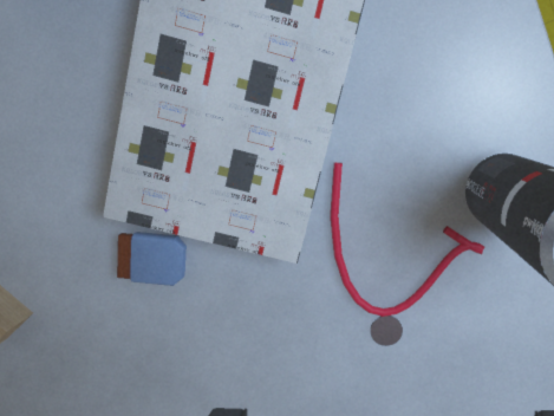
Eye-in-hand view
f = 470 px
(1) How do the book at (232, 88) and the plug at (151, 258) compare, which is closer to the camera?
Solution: The book.
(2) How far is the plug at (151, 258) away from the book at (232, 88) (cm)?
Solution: 13.1 cm.
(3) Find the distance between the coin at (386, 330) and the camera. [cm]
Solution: 34.1 cm.
